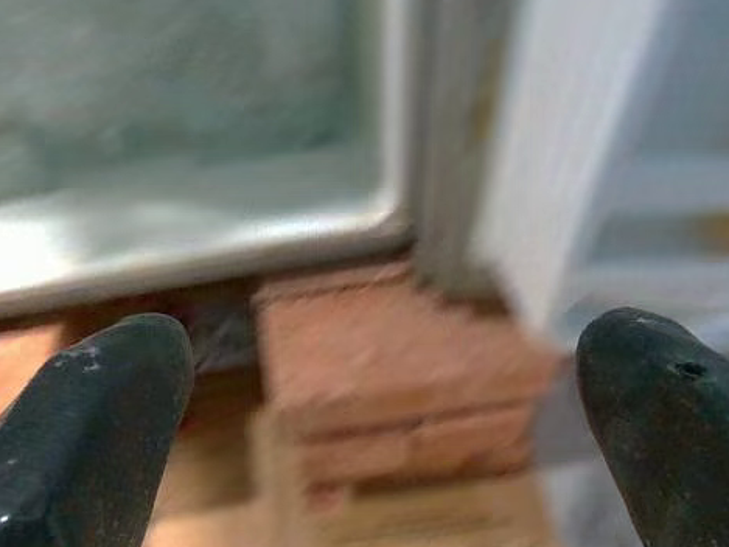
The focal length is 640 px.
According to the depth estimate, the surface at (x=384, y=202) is 0.438 m from the camera.
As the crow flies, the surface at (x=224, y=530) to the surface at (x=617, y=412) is 0.531 m.
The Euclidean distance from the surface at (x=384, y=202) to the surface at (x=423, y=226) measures 0.055 m.
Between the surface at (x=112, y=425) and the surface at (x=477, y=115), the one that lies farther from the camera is the surface at (x=477, y=115).
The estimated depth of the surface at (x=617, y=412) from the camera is 0.087 m.
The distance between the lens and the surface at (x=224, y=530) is 0.547 m.
